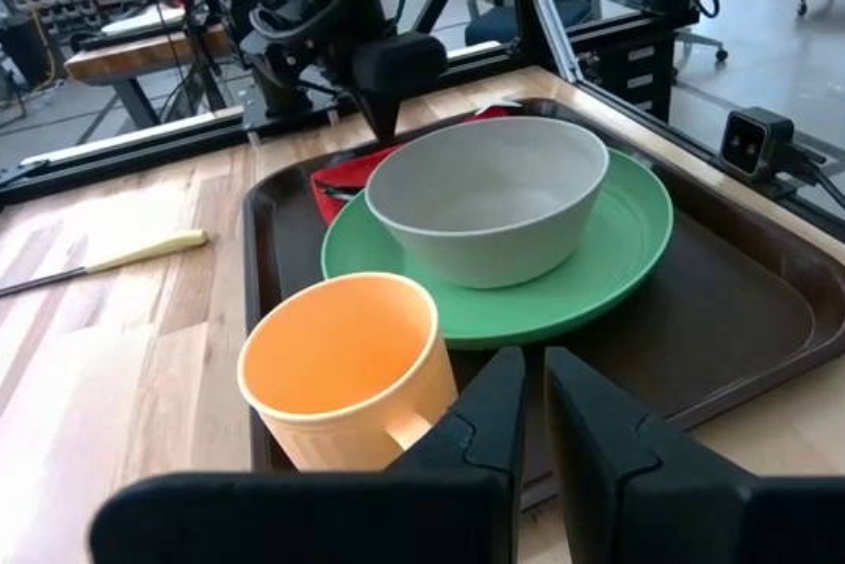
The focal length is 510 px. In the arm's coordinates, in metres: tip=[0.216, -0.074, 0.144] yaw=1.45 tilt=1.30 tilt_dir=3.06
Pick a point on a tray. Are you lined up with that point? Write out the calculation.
Tray: at (742, 314)
Spot straight below the gripper: below the image
Offset right in the image ≈ 0.125 m
Offset up in the image ≈ 0.170 m
Image right, in the arm's axes = (cos(yaw), sin(yaw)) = (cos(1.45), sin(1.45)) = (0.121, 0.993)
Image up, in the arm's axes = (-sin(yaw), cos(yaw)) = (-0.993, 0.121)
Move = offset right × image right + offset up × image up = 0.125 × (0.121, 0.993) + 0.170 × (-0.993, 0.121) = (-0.154, 0.145) m
Target = tip + move = (0.216, -0.074) + (-0.154, 0.145) = (0.062, 0.071) m
Length of the move = √((-0.154)² + 0.145²) = 0.212 m
Lined up (within 0.02 m)? 0.212 ≥ 0.02, so no
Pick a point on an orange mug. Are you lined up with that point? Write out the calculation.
Orange mug: at (349, 390)
Spot straight below the gripper: below the image
Offset right in the image ≈ -0.105 m
Offset up in the image ≈ 0.108 m
Image right, in the arm's axes = (cos(yaw), sin(yaw)) = (cos(1.45), sin(1.45)) = (0.121, 0.993)
Image up, in the arm's axes = (-sin(yaw), cos(yaw)) = (-0.993, 0.121)
Move = offset right × image right + offset up × image up = -0.105 × (0.121, 0.993) + 0.108 × (-0.993, 0.121) = (-0.120, -0.091) m
Target = tip + move = (0.216, -0.074) + (-0.120, -0.091) = (0.096, -0.165) m
Length of the move = √((-0.120)² + (-0.091)²) = 0.151 m
Lined up (within 0.02 m)? 0.151 ≥ 0.02, so no
